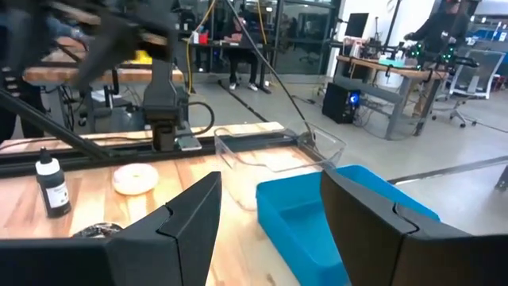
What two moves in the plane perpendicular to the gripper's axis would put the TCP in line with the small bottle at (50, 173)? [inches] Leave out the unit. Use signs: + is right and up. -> (-12.6, -5.0)
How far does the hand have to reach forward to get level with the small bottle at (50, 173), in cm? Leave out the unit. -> 24.9
